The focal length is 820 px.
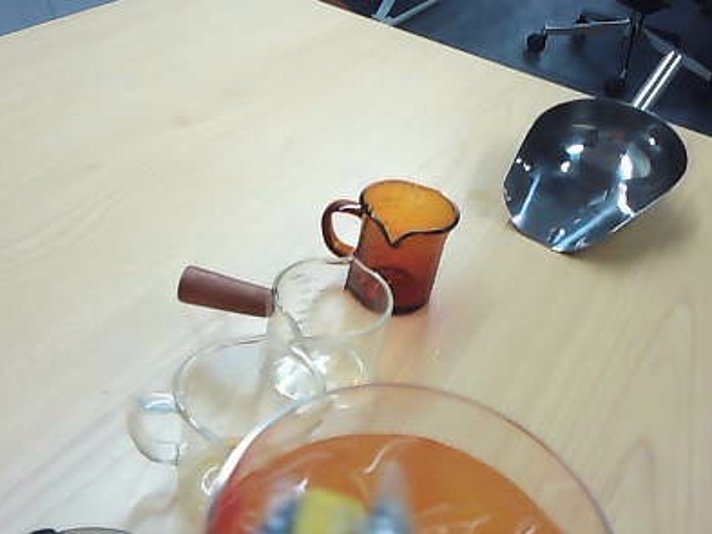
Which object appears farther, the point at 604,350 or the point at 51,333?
the point at 604,350

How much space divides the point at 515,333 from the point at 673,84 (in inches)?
116.60

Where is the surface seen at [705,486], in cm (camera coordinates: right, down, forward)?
(17.9, 11.2, 42.1)

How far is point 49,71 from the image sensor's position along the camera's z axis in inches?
26.36

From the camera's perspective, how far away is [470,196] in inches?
24.45

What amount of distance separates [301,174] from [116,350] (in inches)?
8.60

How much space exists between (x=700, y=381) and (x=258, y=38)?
1.717 feet

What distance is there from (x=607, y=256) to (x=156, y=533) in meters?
0.36

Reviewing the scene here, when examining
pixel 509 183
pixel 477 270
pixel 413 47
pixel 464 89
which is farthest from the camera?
pixel 413 47

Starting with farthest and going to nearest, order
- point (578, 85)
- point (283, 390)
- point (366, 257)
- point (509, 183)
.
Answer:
point (578, 85), point (509, 183), point (366, 257), point (283, 390)

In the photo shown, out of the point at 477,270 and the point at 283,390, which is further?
the point at 477,270

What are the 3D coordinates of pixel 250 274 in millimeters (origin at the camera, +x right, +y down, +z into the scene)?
(-63, 4, 502)

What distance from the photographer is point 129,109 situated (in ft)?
2.11

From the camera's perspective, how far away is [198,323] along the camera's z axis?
1.513 ft

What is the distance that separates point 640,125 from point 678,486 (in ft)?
1.09

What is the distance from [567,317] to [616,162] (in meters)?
0.20

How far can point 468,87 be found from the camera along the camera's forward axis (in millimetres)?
790

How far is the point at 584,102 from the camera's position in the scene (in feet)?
2.19

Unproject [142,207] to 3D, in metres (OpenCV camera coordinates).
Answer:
(-0.137, -0.039, 0.539)

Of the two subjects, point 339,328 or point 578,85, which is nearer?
point 339,328

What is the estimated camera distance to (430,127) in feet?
2.31

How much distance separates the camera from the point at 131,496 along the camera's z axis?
0.37 metres

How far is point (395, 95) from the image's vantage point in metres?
0.75
